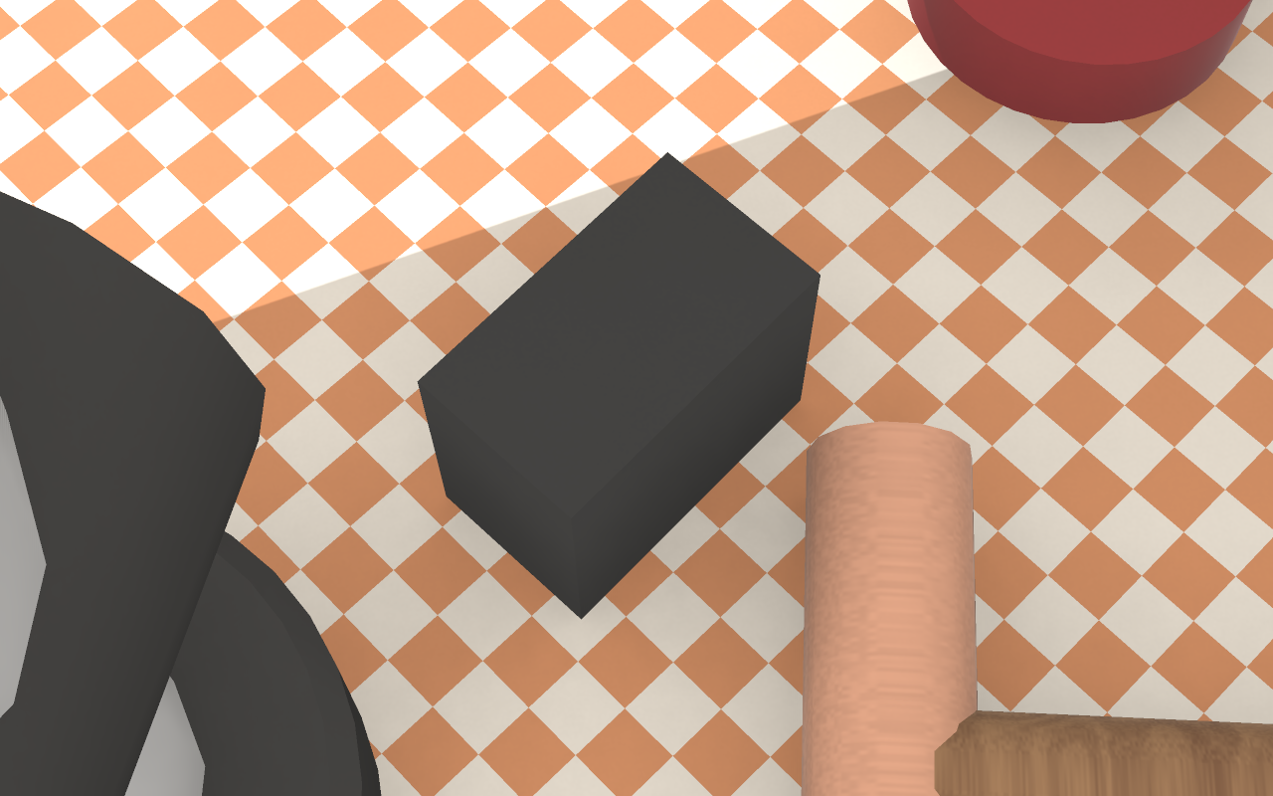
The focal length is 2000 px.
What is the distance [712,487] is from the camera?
1.106 ft

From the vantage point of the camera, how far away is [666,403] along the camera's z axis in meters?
0.29

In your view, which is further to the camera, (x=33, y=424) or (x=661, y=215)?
(x=661, y=215)

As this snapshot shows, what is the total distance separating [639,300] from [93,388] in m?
0.12

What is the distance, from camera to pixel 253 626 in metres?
0.29

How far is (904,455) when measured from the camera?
31.1 cm

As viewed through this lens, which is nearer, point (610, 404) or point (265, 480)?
point (610, 404)

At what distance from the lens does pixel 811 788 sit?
0.30m

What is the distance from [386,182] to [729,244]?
0.09 meters

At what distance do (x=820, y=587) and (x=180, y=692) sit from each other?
0.10 meters

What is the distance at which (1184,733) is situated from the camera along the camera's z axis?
29.6 centimetres

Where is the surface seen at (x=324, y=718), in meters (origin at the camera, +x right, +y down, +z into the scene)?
(-0.045, 0.046, 0.286)

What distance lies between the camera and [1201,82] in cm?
37.0

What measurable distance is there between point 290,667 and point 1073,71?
17.2 centimetres

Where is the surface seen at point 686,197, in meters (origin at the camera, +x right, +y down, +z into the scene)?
(0.008, -0.031, 0.309)

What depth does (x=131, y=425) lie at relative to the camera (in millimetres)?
204

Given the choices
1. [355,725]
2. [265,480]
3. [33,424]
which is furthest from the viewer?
[265,480]

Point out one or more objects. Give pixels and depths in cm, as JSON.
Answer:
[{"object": "block", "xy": [622, 382], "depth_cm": 29.6}]
